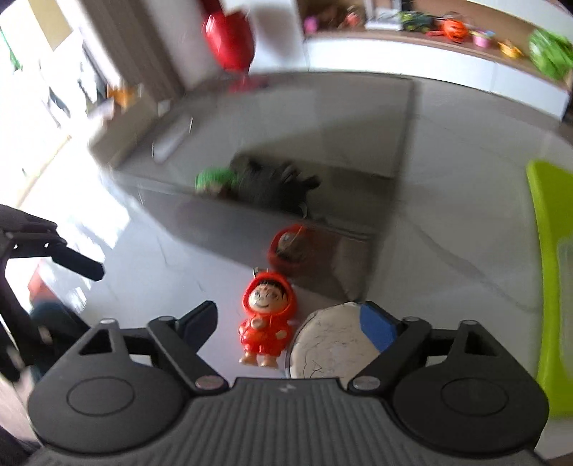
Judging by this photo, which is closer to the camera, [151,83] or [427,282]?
[427,282]

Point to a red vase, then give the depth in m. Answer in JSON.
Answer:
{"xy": [231, 36], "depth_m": 1.012}

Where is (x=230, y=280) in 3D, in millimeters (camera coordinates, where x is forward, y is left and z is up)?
(329, 75, -42)

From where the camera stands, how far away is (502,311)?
9.12 inches

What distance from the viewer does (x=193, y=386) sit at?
5.3 centimetres

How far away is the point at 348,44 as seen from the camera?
3.746 feet

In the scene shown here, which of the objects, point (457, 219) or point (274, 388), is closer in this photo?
point (274, 388)

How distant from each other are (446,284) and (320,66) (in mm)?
1547

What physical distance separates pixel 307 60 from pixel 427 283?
1557mm

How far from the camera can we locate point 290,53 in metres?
1.300

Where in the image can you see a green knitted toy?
(214, 179)

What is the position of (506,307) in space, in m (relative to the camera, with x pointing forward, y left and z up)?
(0.232, -0.256, -0.072)

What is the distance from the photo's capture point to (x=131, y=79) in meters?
1.205

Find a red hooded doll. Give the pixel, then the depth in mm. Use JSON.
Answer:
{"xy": [265, 322], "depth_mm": 234}

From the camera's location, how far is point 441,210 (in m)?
0.313

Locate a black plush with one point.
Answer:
(271, 182)

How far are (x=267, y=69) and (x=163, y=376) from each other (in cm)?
182.5

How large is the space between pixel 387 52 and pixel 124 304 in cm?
158.3

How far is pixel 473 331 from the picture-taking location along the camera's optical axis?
7.0 cm

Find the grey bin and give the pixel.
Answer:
(322, 118)

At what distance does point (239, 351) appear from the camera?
28.2 centimetres

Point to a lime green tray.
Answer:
(548, 251)

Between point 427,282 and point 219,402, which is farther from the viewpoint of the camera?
point 427,282
